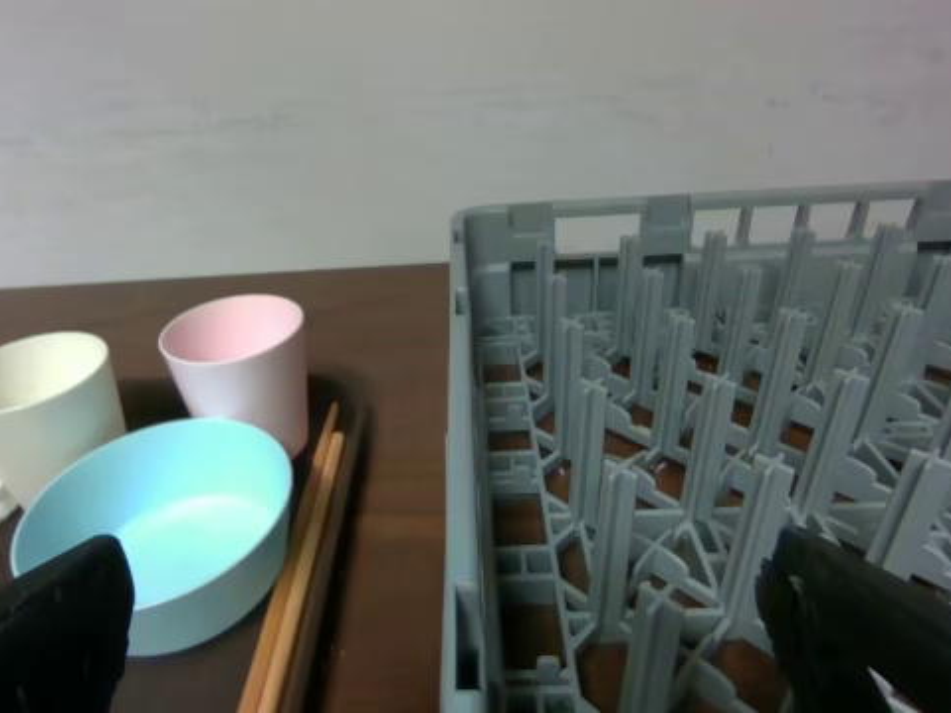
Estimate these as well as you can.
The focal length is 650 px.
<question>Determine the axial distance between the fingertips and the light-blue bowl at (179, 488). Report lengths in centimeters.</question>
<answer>20.3 centimeters</answer>
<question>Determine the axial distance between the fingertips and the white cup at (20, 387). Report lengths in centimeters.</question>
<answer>23.2 centimeters</answer>
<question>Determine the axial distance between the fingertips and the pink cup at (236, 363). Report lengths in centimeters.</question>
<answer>21.5 centimeters</answer>
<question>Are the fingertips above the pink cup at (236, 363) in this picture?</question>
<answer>no</answer>
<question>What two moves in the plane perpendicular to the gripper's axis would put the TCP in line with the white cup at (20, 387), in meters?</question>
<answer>0.225 meters left and 0.088 meters down</answer>
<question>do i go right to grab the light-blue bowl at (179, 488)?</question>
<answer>no</answer>
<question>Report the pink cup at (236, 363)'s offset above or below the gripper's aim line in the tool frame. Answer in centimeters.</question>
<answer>6.5 centimeters down</answer>
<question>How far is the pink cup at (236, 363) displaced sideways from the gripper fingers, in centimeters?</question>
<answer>10.0 centimeters left</answer>
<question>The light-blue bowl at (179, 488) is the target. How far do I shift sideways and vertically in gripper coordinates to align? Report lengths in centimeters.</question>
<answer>13.5 centimeters left and 13.2 centimeters down</answer>
